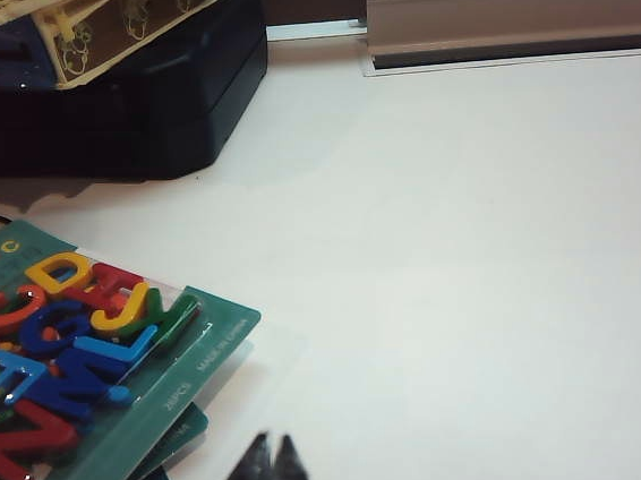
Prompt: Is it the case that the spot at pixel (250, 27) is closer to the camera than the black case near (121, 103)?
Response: No

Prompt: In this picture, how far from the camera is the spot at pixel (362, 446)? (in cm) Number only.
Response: 21.8

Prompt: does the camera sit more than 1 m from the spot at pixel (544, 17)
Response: No

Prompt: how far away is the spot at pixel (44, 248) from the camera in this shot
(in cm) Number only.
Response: 29.9

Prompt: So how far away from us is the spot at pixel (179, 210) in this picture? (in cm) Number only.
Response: 37.9

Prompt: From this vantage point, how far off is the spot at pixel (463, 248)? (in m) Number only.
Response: 0.319

